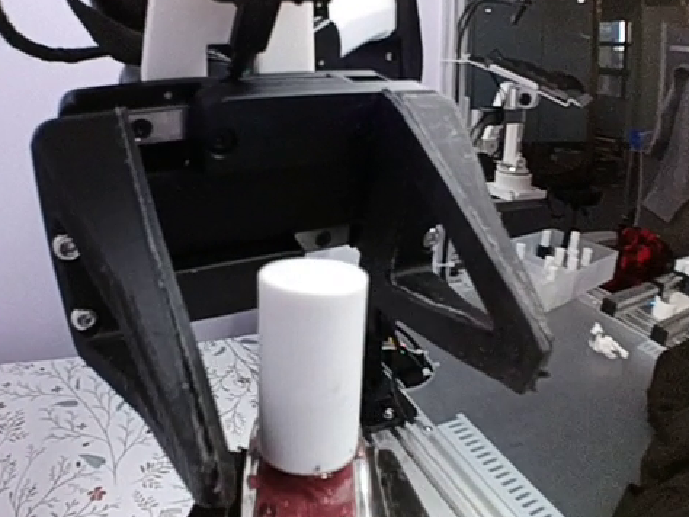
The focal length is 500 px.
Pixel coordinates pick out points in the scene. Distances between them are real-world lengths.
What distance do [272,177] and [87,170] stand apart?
5.8 cm

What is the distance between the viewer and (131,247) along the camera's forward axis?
0.080 m

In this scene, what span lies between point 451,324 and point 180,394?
76 millimetres

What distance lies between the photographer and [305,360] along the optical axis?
0.064 m

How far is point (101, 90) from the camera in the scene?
0.367 ft

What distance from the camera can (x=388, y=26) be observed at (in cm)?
41.0

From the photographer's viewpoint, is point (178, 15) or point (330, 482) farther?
point (178, 15)

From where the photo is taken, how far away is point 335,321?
63 millimetres

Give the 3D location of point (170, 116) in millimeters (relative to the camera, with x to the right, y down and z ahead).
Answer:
(-44, -36, 117)

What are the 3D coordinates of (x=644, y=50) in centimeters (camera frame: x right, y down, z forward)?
(300.7, -197.0, 398.3)

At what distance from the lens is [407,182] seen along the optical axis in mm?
130

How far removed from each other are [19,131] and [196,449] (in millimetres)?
638

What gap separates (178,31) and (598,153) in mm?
4756

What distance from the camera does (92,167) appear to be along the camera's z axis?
86 mm

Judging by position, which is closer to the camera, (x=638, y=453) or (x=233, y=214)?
(x=233, y=214)

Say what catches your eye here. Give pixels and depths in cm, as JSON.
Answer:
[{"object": "cap", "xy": [313, 366], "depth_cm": 6.4}]

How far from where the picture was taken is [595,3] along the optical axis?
3.733m

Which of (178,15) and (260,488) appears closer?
(260,488)
